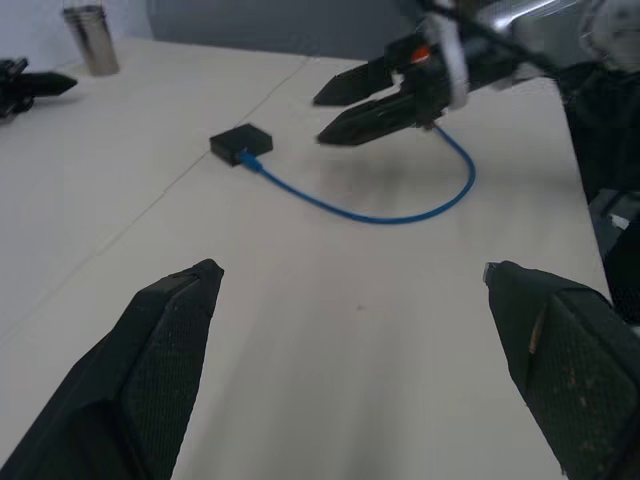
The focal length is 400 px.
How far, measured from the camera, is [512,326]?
3.41 inches

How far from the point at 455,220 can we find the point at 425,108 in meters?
0.100

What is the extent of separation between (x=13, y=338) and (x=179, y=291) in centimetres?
24.9

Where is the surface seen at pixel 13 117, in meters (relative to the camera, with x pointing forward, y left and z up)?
(0.487, 0.384, 0.155)

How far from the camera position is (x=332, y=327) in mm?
252

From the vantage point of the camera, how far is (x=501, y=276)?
9.3 cm

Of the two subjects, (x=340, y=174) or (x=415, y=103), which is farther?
(x=340, y=174)

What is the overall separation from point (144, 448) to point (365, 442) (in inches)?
6.37

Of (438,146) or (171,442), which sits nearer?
(171,442)

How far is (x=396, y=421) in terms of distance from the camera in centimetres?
20.6

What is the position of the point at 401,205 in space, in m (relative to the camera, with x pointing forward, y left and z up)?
(0.346, -0.071, 0.031)

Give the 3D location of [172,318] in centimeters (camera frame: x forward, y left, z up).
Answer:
(7.2, 2.7, -1.4)

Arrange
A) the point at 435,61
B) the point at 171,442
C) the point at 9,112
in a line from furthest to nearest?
the point at 9,112
the point at 435,61
the point at 171,442

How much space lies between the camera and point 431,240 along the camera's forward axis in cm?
31.4

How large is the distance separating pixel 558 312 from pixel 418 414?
0.160 meters

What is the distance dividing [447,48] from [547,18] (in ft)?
0.237

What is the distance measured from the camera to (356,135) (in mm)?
308

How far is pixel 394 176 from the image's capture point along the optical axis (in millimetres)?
378

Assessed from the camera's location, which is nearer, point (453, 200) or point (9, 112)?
point (453, 200)

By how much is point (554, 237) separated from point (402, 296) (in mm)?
153

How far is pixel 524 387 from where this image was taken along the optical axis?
0.081m

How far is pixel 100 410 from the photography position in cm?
5.5

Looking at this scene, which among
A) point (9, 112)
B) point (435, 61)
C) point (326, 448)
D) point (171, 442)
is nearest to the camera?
point (171, 442)
